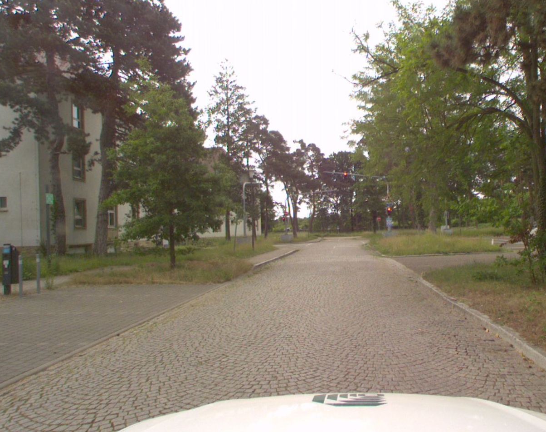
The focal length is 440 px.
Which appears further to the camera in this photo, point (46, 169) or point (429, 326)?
point (46, 169)

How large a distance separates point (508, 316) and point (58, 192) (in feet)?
84.6

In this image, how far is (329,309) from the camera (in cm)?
848

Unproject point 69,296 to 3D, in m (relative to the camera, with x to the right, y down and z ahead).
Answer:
(-5.44, 2.20, 13.16)

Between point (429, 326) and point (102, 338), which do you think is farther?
point (102, 338)

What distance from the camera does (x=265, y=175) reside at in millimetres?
70129

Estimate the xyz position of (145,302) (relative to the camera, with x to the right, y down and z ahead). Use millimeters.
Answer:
(-3029, 2136, 11518)

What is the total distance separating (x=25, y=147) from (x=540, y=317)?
31.3 m

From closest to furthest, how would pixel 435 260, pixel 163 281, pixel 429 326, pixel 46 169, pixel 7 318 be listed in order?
pixel 429 326 < pixel 7 318 < pixel 163 281 < pixel 435 260 < pixel 46 169

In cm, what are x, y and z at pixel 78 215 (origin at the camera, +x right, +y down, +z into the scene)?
(-1367, -2, 3467)

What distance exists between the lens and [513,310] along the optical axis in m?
6.37

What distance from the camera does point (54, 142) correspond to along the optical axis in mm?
26551

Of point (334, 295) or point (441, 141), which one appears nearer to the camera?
point (334, 295)

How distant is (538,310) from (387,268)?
11355 millimetres

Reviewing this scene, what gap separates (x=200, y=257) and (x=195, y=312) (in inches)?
561

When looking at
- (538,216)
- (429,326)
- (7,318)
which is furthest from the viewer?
(7,318)

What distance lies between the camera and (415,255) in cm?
2301

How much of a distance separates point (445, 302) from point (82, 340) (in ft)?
22.3

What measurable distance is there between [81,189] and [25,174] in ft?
15.4

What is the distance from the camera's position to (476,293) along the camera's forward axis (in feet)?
27.9

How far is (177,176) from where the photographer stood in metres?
18.8

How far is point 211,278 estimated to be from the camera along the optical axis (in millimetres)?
15151

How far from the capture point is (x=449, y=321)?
669cm
